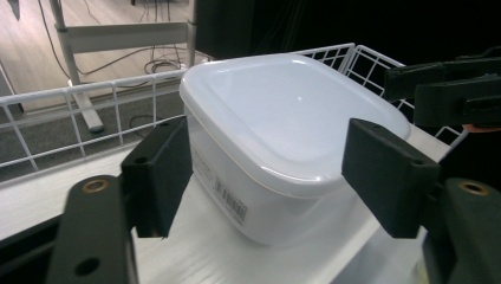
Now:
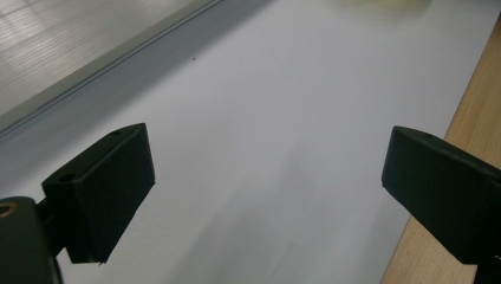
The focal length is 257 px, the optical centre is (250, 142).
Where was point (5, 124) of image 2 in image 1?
out of view
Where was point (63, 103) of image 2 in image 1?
out of view
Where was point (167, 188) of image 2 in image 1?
out of view
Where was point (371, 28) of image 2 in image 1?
out of view
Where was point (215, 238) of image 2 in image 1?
out of view
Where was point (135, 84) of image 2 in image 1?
out of view
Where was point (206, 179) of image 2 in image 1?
out of view
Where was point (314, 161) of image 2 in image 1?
out of view
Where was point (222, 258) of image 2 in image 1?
out of view
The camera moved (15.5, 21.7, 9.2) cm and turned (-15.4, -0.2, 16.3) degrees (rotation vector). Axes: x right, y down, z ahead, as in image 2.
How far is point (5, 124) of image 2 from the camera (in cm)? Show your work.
Same point in image 1: out of view, so can't triangulate
Estimated depth ≈ 16.9 cm
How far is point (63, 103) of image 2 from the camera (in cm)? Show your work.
Same point in image 1: out of view, so can't triangulate
Estimated depth ≈ 19.1 cm
